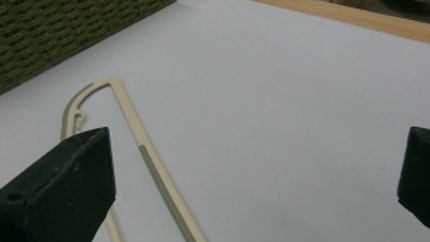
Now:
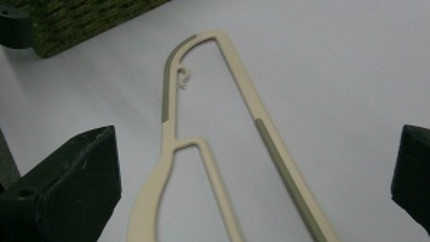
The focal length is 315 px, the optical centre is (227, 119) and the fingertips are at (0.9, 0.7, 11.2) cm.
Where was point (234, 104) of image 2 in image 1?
[123, 137]
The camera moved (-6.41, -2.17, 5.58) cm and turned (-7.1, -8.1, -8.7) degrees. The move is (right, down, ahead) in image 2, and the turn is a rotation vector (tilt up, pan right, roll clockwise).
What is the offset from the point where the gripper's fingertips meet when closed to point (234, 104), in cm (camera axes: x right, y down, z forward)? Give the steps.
In image 1: (123, 137)
Lens distortion: small
Without the rotation = (123, 137) rotated by (7.1, 8.1, 8.7) degrees = (172, 86)
Parallax in x = 172 − 234 = -62 px
Pixels from centre = 172 − 227 = -55 px
Depth = (focal length × move right − pixels from centre × move ahead) ÷ parallax = (315 × (-6.41) − (-55) × 5.58) ÷ (-62) = (-2019.15 − (-306.9)) ÷ (-62) = -1712.25 ÷ (-62) = 27.6 cm
Right of the camera = (x − centre x) × depth ÷ focal length = (234 − 227) × 27.6 ÷ 315 = 0.6 cm
Down from the camera = (y − centre y) × depth ÷ focal length = (104 − 119) × 27.6 ÷ 315 = -1.3 cm
From the fingertips = (right, down, depth) − fingertips = (0.6, -1.3, 27.6) − (0.9, 0.7, 11.2) = (-0.3, -2.0, 16.4) cm
If I closed now, would that point be between the fingertips? no
